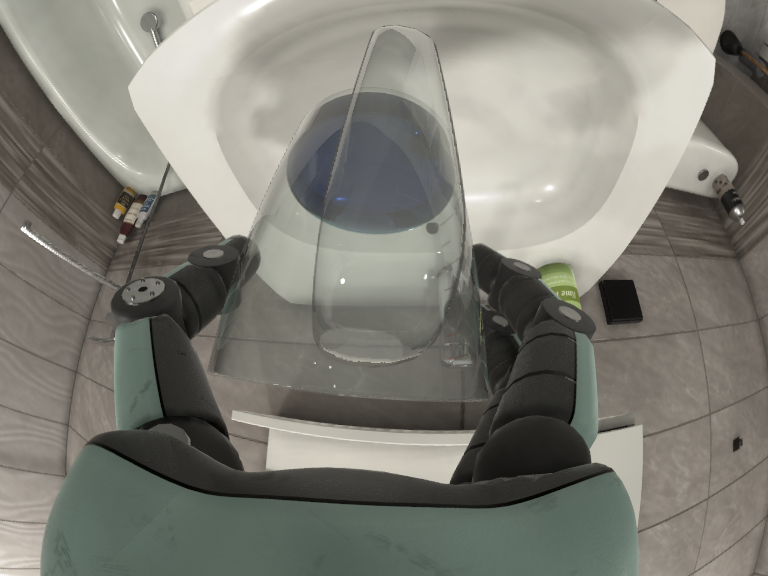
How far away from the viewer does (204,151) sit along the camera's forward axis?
0.250m

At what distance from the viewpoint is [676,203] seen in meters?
0.556

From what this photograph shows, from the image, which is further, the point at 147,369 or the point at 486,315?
the point at 486,315

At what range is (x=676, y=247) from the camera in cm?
50.0

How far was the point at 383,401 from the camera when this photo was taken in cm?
47.8

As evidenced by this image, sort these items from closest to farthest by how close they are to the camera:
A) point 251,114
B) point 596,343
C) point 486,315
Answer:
point 486,315 < point 251,114 < point 596,343

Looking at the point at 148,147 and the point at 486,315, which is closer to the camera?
the point at 486,315

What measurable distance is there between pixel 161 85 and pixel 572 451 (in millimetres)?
353

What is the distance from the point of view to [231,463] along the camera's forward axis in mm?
47

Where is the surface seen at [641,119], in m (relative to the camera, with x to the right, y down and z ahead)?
(0.242, -0.158, 0.170)

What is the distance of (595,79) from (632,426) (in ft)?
1.341

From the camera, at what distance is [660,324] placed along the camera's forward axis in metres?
0.436

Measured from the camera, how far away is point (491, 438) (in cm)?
5.2

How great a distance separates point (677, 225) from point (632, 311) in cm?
40.4

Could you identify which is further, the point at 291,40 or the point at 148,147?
the point at 148,147

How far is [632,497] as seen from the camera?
214mm

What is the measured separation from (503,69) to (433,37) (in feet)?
0.251

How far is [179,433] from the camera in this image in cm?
4.3

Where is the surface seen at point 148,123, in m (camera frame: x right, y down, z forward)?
(-0.249, -0.174, 0.208)

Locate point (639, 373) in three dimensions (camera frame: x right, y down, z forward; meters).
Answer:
(0.498, 0.167, 0.408)

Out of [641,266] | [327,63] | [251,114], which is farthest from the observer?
[641,266]

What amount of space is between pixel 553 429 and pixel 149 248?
1104 mm

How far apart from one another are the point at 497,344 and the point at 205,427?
117 millimetres
